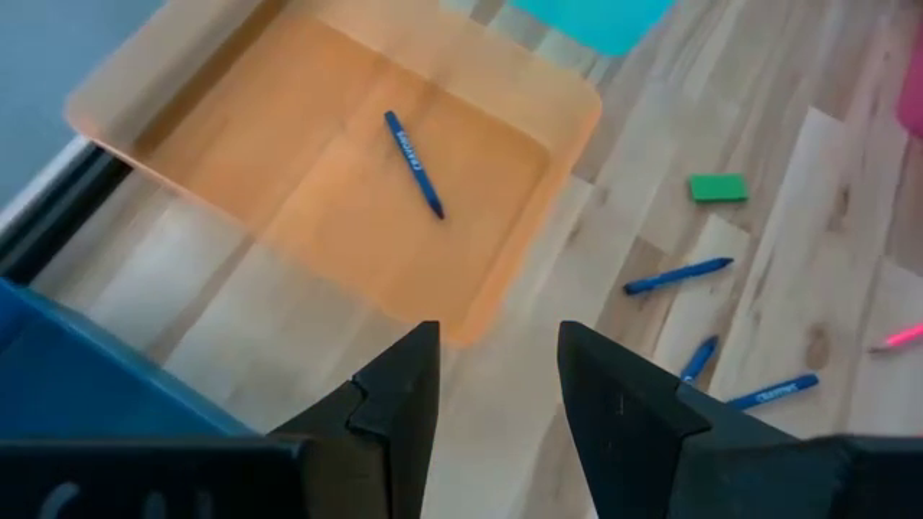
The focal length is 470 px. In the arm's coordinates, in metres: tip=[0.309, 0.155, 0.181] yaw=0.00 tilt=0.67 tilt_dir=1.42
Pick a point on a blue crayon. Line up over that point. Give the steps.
Blue crayon: at (793, 387)
Spot straight below the gripper: (446, 390)
Error right in the image ≈ 0.238 m
Error up in the image ≈ 0.003 m
Image right, in the arm's axes = (cos(yaw), sin(yaw)) = (cos(0.00), sin(0.00)) = (1.000, 0.000)
Image up, in the arm's axes = (-sin(yaw), cos(yaw)) = (0.000, 1.000)
Move = error right × image right + error up × image up = 0.238 × (1.000, 0.000) + 0.003 × (0.000, 1.000) = (0.238, 0.003) m
Target = tip + move = (0.309, 0.155) + (0.238, 0.003) = (0.547, 0.158) m
Length of the move = √(0.238² + 0.003²) = 0.238 m
Lined up before moving (within 0.02 m)? 0.238 ≥ 0.02, so no
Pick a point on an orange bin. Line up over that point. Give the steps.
Orange bin: at (241, 95)
Spot straight below the gripper: (446, 390)
Error right in the image ≈ -0.150 m
Error up in the image ≈ 0.201 m
Image right, in the arm's axes = (cos(yaw), sin(yaw)) = (cos(0.00), sin(0.00)) = (1.000, 0.000)
Image up, in the arm's axes = (-sin(yaw), cos(yaw)) = (0.000, 1.000)
Move = error right × image right + error up × image up = -0.150 × (1.000, 0.000) + 0.201 × (0.000, 1.000) = (-0.150, 0.201) m
Target = tip + move = (0.309, 0.155) + (-0.150, 0.201) = (0.159, 0.356) m
Length of the move = √((-0.150)² + 0.201²) = 0.251 m
Lined up before moving (within 0.02 m)? 0.251 ≥ 0.02, so no
